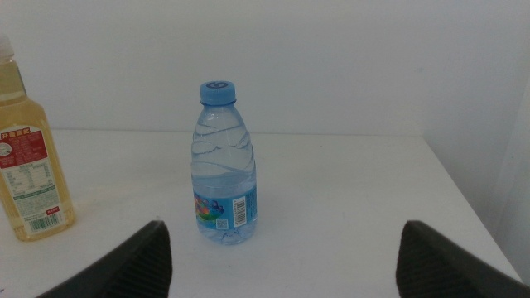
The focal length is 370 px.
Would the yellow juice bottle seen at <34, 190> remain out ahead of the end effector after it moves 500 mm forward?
no

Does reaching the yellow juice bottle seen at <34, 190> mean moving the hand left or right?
left

